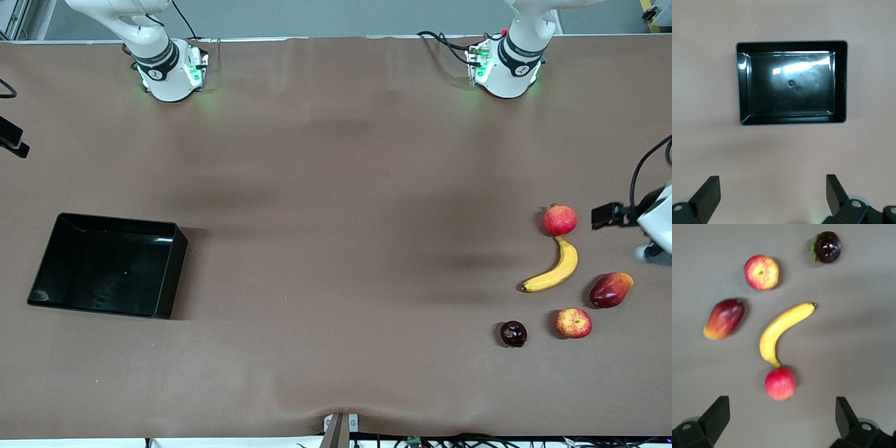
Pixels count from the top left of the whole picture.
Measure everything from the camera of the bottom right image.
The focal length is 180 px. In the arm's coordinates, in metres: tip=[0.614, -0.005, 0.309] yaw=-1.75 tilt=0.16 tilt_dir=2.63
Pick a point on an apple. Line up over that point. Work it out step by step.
Apple: pixel (761, 272)
Where the gripper would land: (796, 333)
Gap right in the picture ≈ -0.065 m
Gap up in the picture ≈ 0.143 m
Picture right, in the arm's axes = (cos(yaw), sin(yaw)) = (cos(-1.75), sin(-1.75)) = (-0.178, -0.984)
Picture up, in the arm's axes = (-sin(yaw), cos(yaw)) = (0.984, -0.178)
Move = gap right × picture right + gap up × picture up = -0.065 × (-0.178, -0.984) + 0.143 × (0.984, -0.178) = (0.152, 0.039) m
Goal = tip + move = (0.614, -0.005) + (0.152, 0.039) = (0.766, 0.034) m
Length of the move = √(0.152² + 0.039²) = 0.157 m
Already lined up (within 0.02 m)? 0.157 ≥ 0.02, so no
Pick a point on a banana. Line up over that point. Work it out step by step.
Banana: pixel (780, 329)
Where the gripper would land: (796, 333)
Gap right in the picture ≈ -0.034 m
Gap up in the picture ≈ 0.017 m
Picture right, in the arm's axes = (cos(yaw), sin(yaw)) = (cos(-1.75), sin(-1.75)) = (-0.178, -0.984)
Picture up, in the arm's axes = (-sin(yaw), cos(yaw)) = (0.984, -0.178)
Move = gap right × picture right + gap up × picture up = -0.034 × (-0.178, -0.984) + 0.017 × (0.984, -0.178) = (0.023, 0.030) m
Goal = tip + move = (0.614, -0.005) + (0.023, 0.030) = (0.637, 0.025) m
Length of the move = √(0.023² + 0.030²) = 0.038 m
Already lined up (within 0.02 m)? 0.038 ≥ 0.02, so no
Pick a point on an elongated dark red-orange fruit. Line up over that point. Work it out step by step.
Elongated dark red-orange fruit: pixel (724, 319)
Where the gripper would land: (796, 333)
Gap right in the picture ≈ -0.161 m
Gap up in the picture ≈ 0.047 m
Picture right, in the arm's axes = (cos(yaw), sin(yaw)) = (cos(-1.75), sin(-1.75)) = (-0.178, -0.984)
Picture up, in the arm's axes = (-sin(yaw), cos(yaw)) = (0.984, -0.178)
Move = gap right × picture right + gap up × picture up = -0.161 × (-0.178, -0.984) + 0.047 × (0.984, -0.178) = (0.075, 0.150) m
Goal = tip + move = (0.614, -0.005) + (0.075, 0.150) = (0.689, 0.145) m
Length of the move = √(0.075² + 0.150²) = 0.168 m
Already lined up (within 0.02 m)? 0.168 ≥ 0.02, so no
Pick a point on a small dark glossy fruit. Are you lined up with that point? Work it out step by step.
Small dark glossy fruit: pixel (827, 247)
Where the gripper would land: (796, 333)
Gap right in the picture ≈ 0.068 m
Gap up in the picture ≈ 0.190 m
Picture right, in the arm's axes = (cos(yaw), sin(yaw)) = (cos(-1.75), sin(-1.75)) = (-0.178, -0.984)
Picture up, in the arm's axes = (-sin(yaw), cos(yaw)) = (0.984, -0.178)
Move = gap right × picture right + gap up × picture up = 0.068 × (-0.178, -0.984) + 0.190 × (0.984, -0.178) = (0.175, -0.101) m
Goal = tip + move = (0.614, -0.005) + (0.175, -0.101) = (0.789, -0.106) m
Length of the move = √(0.175² + (-0.101)²) = 0.202 m
Lined up (within 0.02 m)? 0.202 ≥ 0.02, so no
